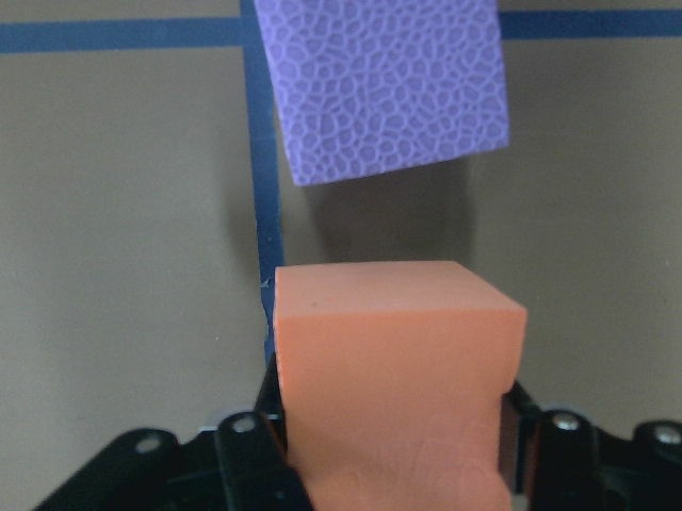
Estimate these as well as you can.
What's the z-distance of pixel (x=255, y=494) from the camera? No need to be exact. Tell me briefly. Close to 8 centimetres.
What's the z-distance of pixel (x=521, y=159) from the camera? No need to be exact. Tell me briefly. Close to 20 centimetres.
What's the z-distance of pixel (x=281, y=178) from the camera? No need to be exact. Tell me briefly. Close to 19 centimetres.
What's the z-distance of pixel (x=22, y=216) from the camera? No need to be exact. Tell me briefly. Close to 19 centimetres.
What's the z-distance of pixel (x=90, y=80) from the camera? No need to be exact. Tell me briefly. Close to 18 centimetres.
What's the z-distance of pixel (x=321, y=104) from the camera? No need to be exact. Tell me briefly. Close to 12 centimetres.
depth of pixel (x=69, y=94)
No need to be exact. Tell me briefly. It's 18 centimetres away.
